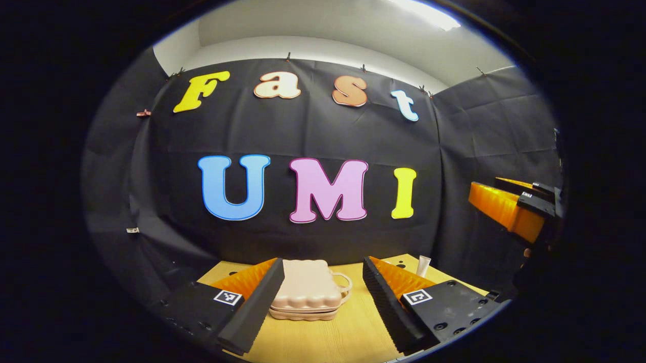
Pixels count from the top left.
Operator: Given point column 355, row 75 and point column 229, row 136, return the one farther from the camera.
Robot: point column 355, row 75
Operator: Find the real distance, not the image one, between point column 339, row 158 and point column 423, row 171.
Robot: about 57.3 cm
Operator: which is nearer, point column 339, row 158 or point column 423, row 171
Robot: point column 339, row 158
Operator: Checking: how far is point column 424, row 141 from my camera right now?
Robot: about 93.8 cm
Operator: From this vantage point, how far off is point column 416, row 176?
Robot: about 87.2 cm
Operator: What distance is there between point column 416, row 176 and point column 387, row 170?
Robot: about 22.6 cm
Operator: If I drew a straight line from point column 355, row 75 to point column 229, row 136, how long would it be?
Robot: about 88.2 cm
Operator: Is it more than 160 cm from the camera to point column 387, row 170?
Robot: no
